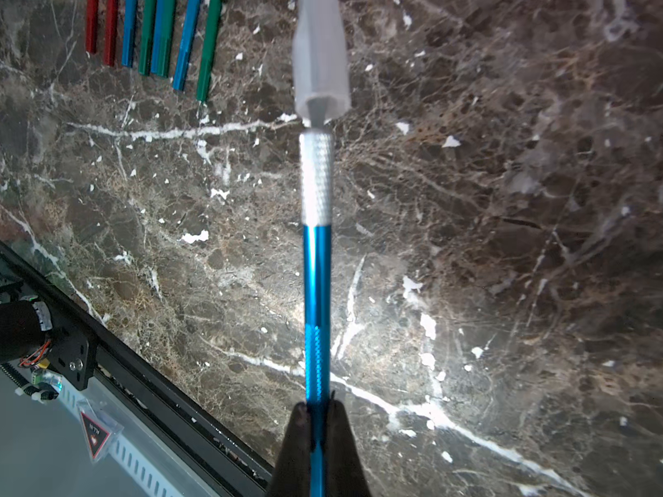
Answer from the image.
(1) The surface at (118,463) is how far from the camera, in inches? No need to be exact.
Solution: Roughly 12in.
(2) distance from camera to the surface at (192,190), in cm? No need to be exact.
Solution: It's 23cm away.
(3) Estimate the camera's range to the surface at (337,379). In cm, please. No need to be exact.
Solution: 20cm, roughly.
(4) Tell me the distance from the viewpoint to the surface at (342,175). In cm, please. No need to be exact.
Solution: The depth is 19cm.
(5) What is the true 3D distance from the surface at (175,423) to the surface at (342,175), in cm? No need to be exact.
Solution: Roughly 27cm in a straight line.
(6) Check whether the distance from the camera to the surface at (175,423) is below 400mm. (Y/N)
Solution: Y
